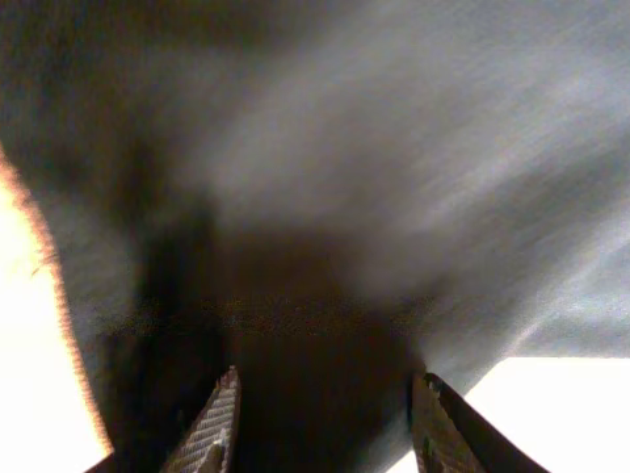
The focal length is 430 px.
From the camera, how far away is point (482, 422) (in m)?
0.067

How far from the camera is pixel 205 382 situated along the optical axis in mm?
114

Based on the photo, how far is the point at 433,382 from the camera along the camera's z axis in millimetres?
83

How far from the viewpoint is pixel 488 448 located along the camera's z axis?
60 millimetres

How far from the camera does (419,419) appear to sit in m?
0.088

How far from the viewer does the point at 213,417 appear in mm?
77
